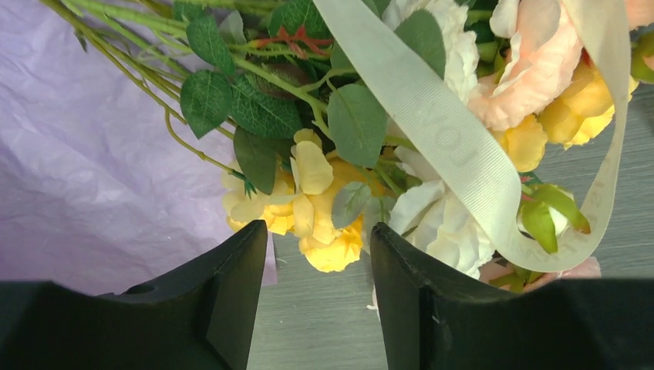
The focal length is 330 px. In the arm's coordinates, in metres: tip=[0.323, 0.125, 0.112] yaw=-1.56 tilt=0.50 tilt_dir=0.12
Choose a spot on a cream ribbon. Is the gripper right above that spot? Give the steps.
Cream ribbon: at (448, 135)
Going straight down, the gripper lands at: (321, 194)
Gap right in the image ≈ 0.051 m
Gap up in the image ≈ 0.044 m
Image right, in the arm's axes = (cos(yaw), sin(yaw)) = (cos(-1.56), sin(-1.56)) = (0.011, -1.000)
Image up, in the arm's axes = (-sin(yaw), cos(yaw)) = (1.000, 0.011)
Move = gap right × image right + gap up × image up = 0.051 × (0.011, -1.000) + 0.044 × (1.000, 0.011) = (0.045, -0.051) m
Target = tip + move = (0.323, 0.125) + (0.045, -0.051) = (0.368, 0.074) m
Length of the move = √(0.045² + (-0.051)²) = 0.068 m
Lined up (within 0.02 m)? 0.068 ≥ 0.02, so no
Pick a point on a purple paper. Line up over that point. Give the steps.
Purple paper: at (112, 213)
Going straight down, the gripper lands at: (321, 194)
Gap right in the image ≈ -0.173 m
Gap up in the image ≈ -0.046 m
Image right, in the arm's axes = (cos(yaw), sin(yaw)) = (cos(-1.56), sin(-1.56)) = (0.011, -1.000)
Image up, in the arm's axes = (-sin(yaw), cos(yaw)) = (1.000, 0.011)
Move = gap right × image right + gap up × image up = -0.173 × (0.011, -1.000) + (-0.046) × (1.000, 0.011) = (-0.048, 0.172) m
Target = tip + move = (0.323, 0.125) + (-0.048, 0.172) = (0.275, 0.297) m
Length of the move = √((-0.048)² + 0.172²) = 0.179 m
Lined up to begin with (within 0.02 m)? 0.179 ≥ 0.02, so no
